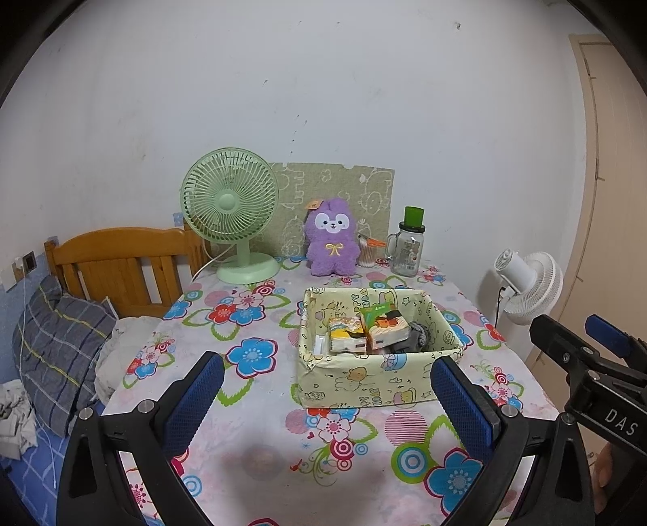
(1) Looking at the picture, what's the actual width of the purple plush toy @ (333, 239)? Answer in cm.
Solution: 13.5cm.
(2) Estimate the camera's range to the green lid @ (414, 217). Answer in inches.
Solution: 23.5in.
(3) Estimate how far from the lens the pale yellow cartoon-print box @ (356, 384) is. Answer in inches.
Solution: 10.3in.
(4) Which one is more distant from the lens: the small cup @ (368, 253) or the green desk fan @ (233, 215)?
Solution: The small cup.
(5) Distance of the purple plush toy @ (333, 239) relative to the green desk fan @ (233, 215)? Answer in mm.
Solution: 259mm.
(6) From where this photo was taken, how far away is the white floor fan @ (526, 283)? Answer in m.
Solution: 0.650m.
